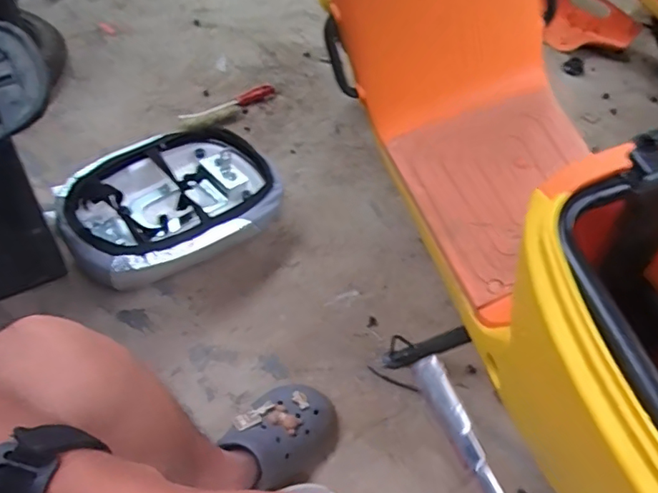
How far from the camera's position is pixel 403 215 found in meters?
1.051

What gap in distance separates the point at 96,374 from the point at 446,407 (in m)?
0.266

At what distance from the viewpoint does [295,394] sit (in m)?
0.770

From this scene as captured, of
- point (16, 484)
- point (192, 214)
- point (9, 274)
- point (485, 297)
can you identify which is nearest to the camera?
point (16, 484)

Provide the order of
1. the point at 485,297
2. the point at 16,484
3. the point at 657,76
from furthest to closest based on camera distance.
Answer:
the point at 657,76 > the point at 485,297 > the point at 16,484

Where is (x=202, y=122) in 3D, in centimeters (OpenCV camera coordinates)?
(-25.5, -25.0, 110.0)

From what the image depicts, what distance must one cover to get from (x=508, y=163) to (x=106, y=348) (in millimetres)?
610

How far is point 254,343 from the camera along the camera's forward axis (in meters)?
0.848

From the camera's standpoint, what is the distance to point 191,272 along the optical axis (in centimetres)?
90.1

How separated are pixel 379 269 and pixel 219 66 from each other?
57.9 centimetres

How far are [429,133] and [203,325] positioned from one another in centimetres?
46.0

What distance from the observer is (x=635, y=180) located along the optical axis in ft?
1.242

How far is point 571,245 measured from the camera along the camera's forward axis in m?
0.357

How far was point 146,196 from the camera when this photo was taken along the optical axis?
0.905 meters

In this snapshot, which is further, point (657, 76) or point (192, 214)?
point (657, 76)

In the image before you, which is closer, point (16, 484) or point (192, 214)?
point (16, 484)

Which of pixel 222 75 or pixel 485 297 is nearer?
pixel 485 297

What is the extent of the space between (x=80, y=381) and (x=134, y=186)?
590mm

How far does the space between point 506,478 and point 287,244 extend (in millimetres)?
513

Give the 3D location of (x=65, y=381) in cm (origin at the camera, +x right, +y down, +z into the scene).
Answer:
(-17.9, 9.1, 36.9)

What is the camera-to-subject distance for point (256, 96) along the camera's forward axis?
3.791 feet

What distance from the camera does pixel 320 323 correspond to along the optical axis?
0.886m

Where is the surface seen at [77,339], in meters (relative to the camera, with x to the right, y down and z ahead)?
(-0.182, 0.067, 0.393)
